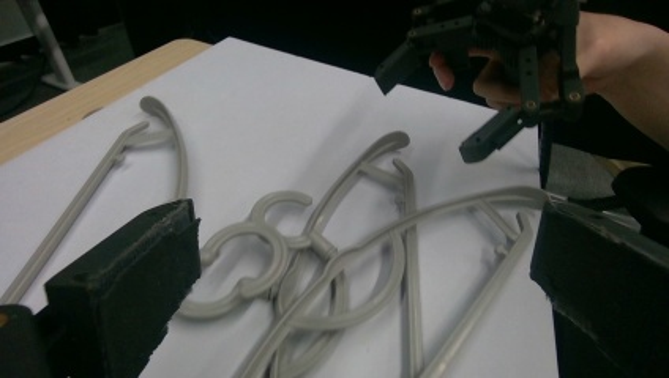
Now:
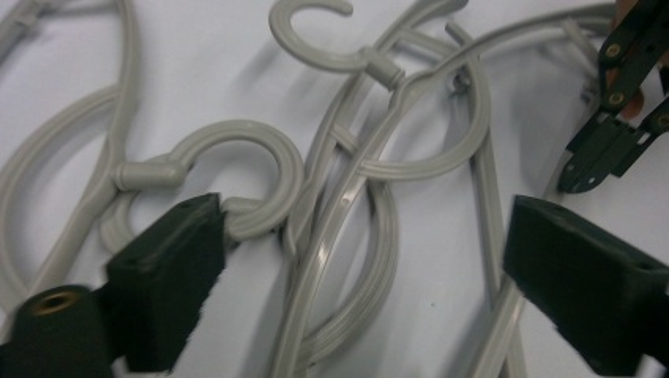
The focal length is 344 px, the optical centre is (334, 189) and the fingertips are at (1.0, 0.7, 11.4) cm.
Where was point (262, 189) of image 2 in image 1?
[258, 271]
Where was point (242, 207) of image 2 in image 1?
[248, 281]
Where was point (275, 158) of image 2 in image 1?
[271, 249]
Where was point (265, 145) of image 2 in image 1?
[266, 241]
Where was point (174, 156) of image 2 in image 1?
[208, 245]
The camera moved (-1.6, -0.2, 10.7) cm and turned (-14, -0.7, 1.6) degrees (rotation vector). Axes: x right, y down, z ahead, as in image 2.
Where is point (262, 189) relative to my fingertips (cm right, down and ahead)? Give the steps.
Same point in image 1: (258, 271)
Lens distortion: small
Without the rotation = (258, 271) rotated by (14, 0.7, -1.6) degrees = (266, 187)
Shift in x = 266 - 262 = 4 px, too small to triangulate
Depth ≈ 17.8 cm
Right of the camera = (x - centre x) · depth / focal length = (262 - 334) · 17.8 / 344 = -3.7 cm
Down from the camera = (y - centre y) · depth / focal length = (189 - 189) · 17.8 / 344 = 0.0 cm
From the fingertips = (right, down, depth) - fingertips = (-3.7, 0.0, 17.8) - (1.0, 0.7, 11.4) = (-4.7, -0.7, 6.4) cm
Would the fingertips close on that exact spot? no
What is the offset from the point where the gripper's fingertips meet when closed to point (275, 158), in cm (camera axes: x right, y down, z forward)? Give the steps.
Same point in image 1: (271, 249)
Lens distortion: small
Without the rotation = (271, 249) rotated by (14, 0.7, -1.6) degrees = (277, 166)
Shift in y = 166 - 158 = 8 px, too small to triangulate
Depth ≈ 17.6 cm
Right of the camera = (x - centre x) · depth / focal length = (275 - 334) · 17.6 / 344 = -3.0 cm
Down from the camera = (y - centre y) · depth / focal length = (158 - 189) · 17.6 / 344 = -1.6 cm
From the fingertips = (right, down, depth) - fingertips = (-3.0, -1.6, 17.6) - (1.0, 0.7, 11.4) = (-4.0, -2.3, 6.2) cm
Would the fingertips close on that exact spot? no
